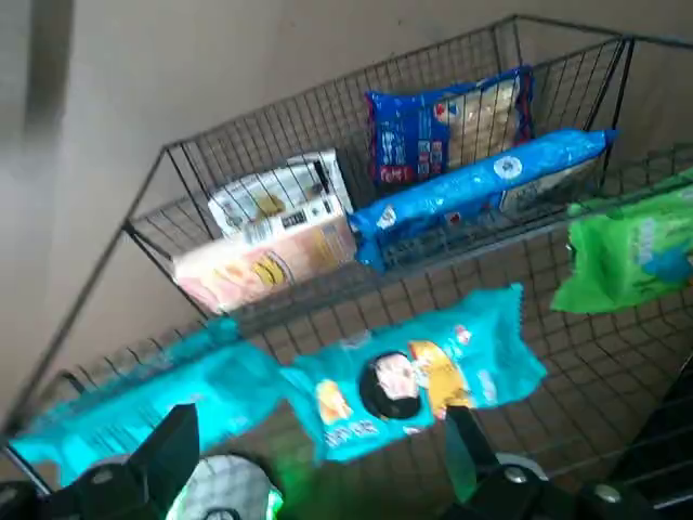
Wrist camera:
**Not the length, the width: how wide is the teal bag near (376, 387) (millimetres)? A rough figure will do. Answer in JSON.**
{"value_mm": 47}

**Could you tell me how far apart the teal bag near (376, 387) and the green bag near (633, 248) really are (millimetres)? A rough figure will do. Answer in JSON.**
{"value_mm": 124}

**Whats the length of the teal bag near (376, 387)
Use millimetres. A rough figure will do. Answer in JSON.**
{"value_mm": 114}

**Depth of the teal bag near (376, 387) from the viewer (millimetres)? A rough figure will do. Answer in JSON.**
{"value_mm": 191}

